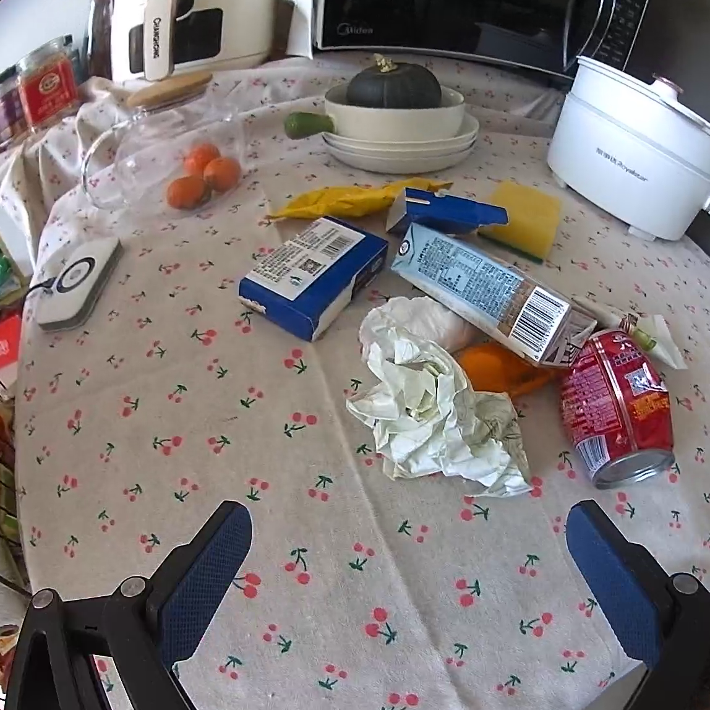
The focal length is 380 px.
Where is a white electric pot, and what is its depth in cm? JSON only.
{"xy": [639, 152], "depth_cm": 29.1}
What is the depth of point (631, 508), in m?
0.195
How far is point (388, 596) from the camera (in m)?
0.158
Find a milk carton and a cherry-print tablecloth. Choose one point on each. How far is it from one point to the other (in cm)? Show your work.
Milk carton: at (484, 287), depth ≈ 18.8 cm
Cherry-print tablecloth: at (187, 411), depth ≈ 18.8 cm
Difference in the image plane ≈ 17.7 cm
Depth difference = 18.8 − 18.8 = 0.0 cm
Distance = √(difference in the image plane² + depth difference²) = √(17.7² + 0.0²) = 17.7 cm
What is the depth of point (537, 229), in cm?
27.0
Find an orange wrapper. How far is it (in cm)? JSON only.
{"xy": [496, 367], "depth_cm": 19.1}
